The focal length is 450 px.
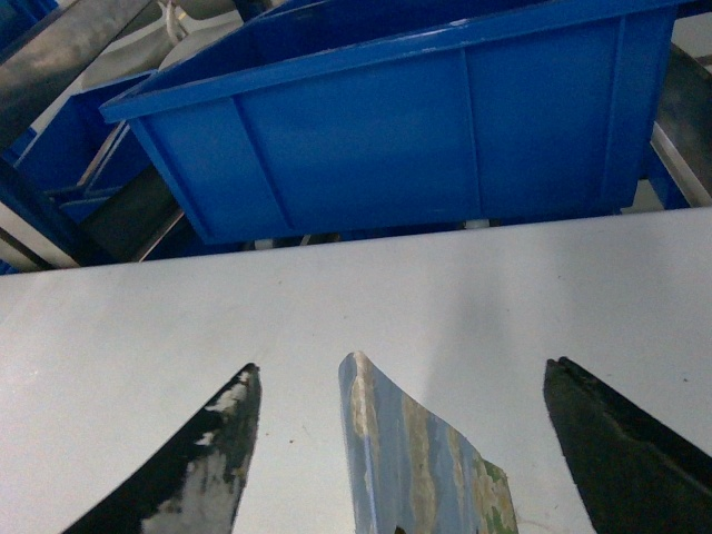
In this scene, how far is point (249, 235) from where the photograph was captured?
48.9cm

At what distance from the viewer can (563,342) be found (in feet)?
0.90

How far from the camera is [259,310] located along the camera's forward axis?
1.190 feet

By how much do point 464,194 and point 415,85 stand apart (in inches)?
4.19

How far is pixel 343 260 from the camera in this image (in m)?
0.37

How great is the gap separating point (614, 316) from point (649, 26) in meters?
0.18

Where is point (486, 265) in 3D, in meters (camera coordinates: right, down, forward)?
(0.087, -0.007, 0.329)

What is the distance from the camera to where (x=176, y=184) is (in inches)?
17.89

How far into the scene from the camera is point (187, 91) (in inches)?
14.68

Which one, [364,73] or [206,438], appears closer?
[206,438]

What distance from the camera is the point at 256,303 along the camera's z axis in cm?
36.9

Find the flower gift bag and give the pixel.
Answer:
[423, 456]

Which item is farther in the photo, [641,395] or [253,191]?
[253,191]

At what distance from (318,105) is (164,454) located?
335 millimetres

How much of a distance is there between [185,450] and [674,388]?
0.841 ft

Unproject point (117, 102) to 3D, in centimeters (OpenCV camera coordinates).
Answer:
(-22.8, -15.7, 40.4)

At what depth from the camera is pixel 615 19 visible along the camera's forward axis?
0.28 metres

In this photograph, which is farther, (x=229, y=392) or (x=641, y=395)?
(x=641, y=395)
